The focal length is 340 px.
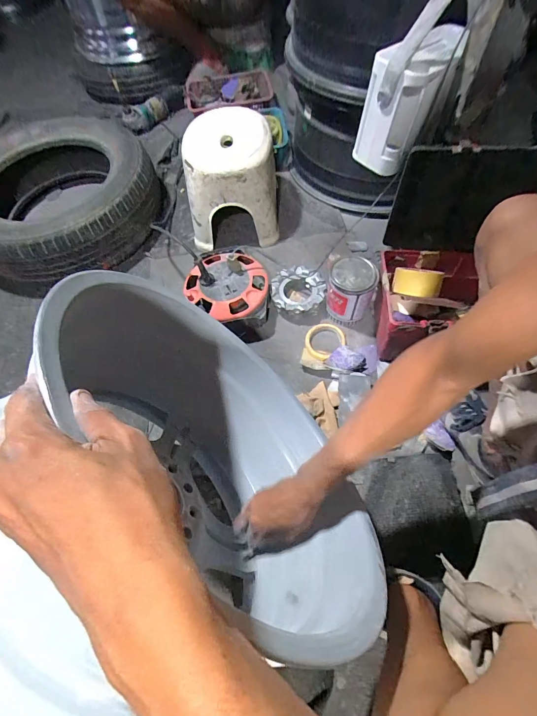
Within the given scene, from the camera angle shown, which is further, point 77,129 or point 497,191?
point 77,129

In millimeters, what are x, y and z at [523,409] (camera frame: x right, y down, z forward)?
(345, 70, 454)

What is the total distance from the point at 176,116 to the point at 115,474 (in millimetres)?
1350

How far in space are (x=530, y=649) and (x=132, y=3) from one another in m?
1.527

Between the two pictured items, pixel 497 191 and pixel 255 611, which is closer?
pixel 255 611

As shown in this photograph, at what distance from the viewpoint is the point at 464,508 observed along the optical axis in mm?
621

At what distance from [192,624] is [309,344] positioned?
679mm

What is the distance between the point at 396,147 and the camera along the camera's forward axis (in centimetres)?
56.4

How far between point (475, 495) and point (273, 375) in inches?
14.01

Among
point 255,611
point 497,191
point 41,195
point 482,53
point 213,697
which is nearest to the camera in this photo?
point 213,697

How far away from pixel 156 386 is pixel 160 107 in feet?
3.545

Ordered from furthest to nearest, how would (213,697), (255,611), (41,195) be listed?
(41,195) > (255,611) > (213,697)

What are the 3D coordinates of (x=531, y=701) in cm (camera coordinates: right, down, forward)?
(17.4, 22.7, 22.2)

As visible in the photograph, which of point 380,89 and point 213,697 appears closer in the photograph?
point 213,697

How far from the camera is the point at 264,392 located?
24.35 inches

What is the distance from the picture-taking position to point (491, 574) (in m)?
0.364

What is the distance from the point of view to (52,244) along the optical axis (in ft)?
2.542

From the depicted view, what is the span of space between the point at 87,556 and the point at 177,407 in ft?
1.527

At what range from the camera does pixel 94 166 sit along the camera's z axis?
38.56 inches

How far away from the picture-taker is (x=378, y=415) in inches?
15.44

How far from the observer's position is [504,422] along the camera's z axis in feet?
1.553

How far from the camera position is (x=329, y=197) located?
0.929 meters

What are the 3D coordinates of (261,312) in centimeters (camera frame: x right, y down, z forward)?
(-1.5, -10.4, 76.6)
